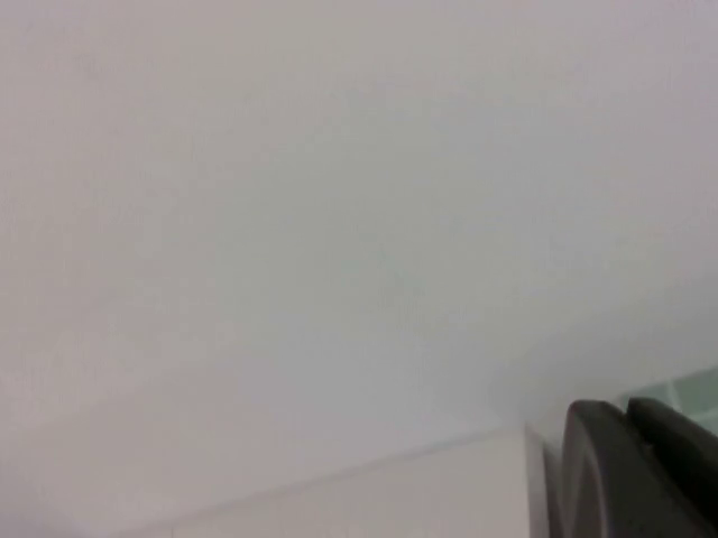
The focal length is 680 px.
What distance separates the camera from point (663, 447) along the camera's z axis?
0.307 feet

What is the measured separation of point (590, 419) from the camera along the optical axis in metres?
0.10

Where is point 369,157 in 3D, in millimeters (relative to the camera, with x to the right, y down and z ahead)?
(9, -78, 436)

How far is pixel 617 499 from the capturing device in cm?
7.8

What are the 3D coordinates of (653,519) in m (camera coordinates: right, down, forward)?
(0.032, 0.026, 0.074)

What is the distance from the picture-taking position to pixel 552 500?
1.947 feet

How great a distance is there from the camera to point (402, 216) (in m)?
0.46

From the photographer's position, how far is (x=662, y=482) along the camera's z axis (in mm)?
82

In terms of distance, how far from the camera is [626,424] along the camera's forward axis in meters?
0.10

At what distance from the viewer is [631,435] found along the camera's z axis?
95 mm

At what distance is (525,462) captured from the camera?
59.1 cm

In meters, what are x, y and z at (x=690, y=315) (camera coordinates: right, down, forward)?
(0.239, 0.027, 0.487)
